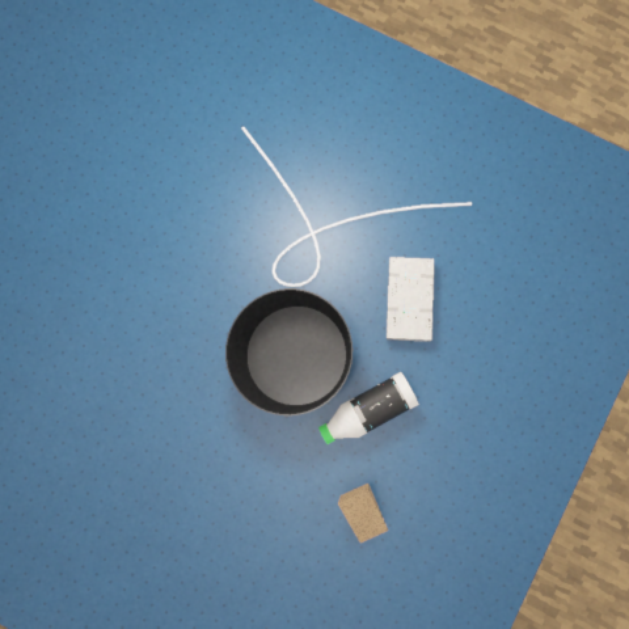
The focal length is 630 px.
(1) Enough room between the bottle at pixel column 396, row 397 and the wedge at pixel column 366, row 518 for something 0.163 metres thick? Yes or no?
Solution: no
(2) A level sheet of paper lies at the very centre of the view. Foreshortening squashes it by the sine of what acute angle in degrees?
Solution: 81
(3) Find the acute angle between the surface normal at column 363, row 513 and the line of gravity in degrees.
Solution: 45
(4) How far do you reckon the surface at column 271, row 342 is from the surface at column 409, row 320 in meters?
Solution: 0.226
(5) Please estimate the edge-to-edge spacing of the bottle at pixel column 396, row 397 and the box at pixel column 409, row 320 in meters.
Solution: 0.052
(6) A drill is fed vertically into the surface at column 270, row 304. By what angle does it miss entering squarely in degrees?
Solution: 82
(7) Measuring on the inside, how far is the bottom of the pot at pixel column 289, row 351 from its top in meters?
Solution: 0.093
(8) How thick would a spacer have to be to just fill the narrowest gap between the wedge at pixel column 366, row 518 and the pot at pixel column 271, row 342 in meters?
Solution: 0.139
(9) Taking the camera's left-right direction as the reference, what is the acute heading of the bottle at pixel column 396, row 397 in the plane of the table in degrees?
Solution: 28
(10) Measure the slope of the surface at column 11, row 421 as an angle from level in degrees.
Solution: 0
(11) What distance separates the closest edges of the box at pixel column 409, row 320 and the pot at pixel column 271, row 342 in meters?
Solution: 0.061
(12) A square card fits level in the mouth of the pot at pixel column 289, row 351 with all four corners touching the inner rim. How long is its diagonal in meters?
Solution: 0.184
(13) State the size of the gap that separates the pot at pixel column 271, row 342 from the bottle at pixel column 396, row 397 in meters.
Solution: 0.022
